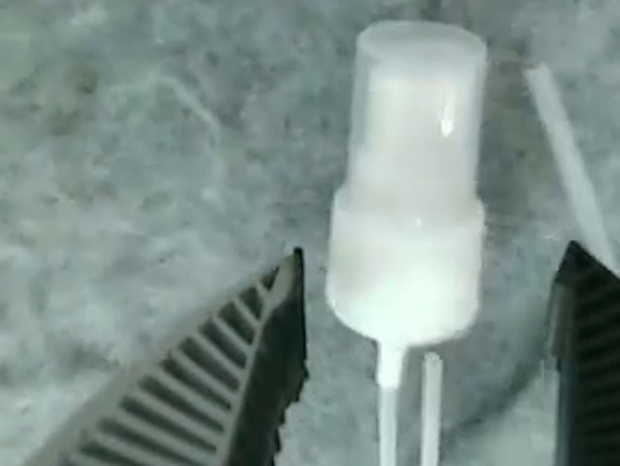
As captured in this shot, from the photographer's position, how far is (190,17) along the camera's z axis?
0.14 metres

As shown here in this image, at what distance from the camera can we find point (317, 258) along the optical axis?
15.2 cm

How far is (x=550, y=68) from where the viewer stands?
13.0 cm

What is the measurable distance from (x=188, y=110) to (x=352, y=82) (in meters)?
0.03

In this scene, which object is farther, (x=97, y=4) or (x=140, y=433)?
(x=97, y=4)

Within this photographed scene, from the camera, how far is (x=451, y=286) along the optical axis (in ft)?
0.42

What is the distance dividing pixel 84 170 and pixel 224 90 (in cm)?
2.9

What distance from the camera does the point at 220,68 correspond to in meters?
0.14

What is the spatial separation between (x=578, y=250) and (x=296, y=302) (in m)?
0.04

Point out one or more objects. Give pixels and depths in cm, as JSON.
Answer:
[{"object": "loose tube", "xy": [563, 153], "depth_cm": 13.7}]

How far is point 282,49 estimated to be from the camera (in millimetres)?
135

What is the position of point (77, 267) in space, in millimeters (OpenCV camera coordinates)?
(-42, 6, 158)

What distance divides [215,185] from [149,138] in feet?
0.04

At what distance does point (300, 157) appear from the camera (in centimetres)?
14.3

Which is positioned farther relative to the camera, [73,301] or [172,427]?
[73,301]

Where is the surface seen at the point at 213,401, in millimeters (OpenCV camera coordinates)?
(-11, 20, 103)

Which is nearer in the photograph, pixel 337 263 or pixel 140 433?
pixel 140 433

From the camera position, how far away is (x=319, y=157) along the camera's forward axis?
0.14 metres
